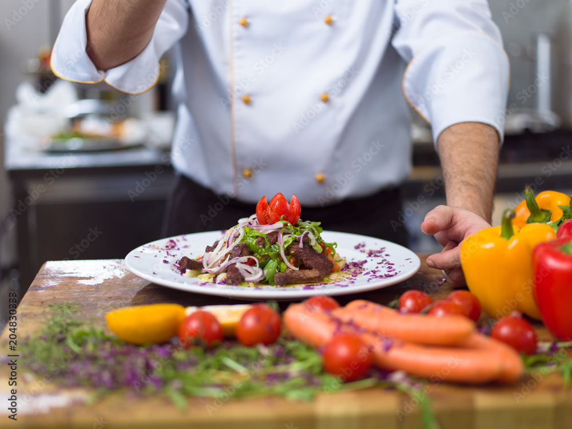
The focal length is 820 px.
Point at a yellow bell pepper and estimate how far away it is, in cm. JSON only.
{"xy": [504, 265], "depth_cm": 78.9}
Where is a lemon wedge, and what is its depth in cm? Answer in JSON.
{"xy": [146, 322], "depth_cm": 69.8}
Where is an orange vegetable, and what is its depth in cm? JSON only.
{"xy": [414, 354], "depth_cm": 64.6}
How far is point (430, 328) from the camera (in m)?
0.663
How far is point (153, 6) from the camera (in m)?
1.000
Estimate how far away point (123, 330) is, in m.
0.705
